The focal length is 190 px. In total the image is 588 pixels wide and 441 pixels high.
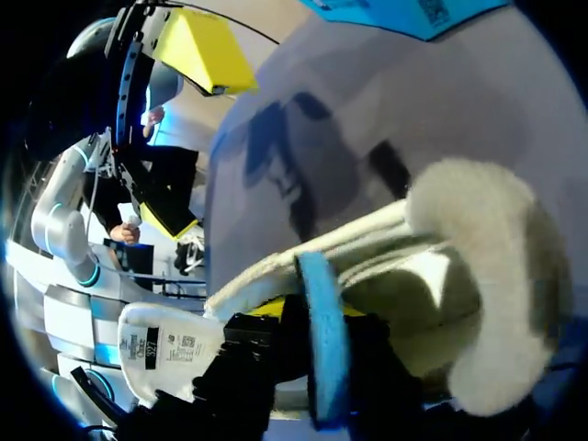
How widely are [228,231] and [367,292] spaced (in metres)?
0.306

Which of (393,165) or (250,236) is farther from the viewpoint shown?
(250,236)

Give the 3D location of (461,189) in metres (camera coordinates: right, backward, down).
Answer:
(0.106, -0.100, -0.025)

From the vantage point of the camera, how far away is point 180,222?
0.319 ft

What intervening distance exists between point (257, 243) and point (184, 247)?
7.595 feet

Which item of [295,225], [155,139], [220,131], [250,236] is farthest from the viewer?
[155,139]

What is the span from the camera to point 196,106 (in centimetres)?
135.8

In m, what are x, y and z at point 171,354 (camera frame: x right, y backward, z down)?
(-0.085, -0.078, 0.080)

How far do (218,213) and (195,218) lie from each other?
0.360m

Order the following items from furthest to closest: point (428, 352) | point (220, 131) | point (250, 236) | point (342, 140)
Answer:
point (220, 131)
point (250, 236)
point (342, 140)
point (428, 352)

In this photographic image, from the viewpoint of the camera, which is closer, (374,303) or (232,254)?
(374,303)

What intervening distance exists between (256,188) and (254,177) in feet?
0.097

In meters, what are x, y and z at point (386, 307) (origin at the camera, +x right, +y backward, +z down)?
(0.060, -0.129, 0.062)

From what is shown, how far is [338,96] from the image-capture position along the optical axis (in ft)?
0.662

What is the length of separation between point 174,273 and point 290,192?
2.996 metres

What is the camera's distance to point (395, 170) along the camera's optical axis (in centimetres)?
14.1

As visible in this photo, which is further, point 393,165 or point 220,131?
point 220,131

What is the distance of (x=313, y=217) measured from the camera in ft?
0.659

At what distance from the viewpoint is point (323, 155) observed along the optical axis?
20.4cm

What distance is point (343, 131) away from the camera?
188 millimetres

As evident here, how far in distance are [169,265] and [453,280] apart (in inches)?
122.69

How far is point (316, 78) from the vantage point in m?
0.243

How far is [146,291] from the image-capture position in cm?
53.0
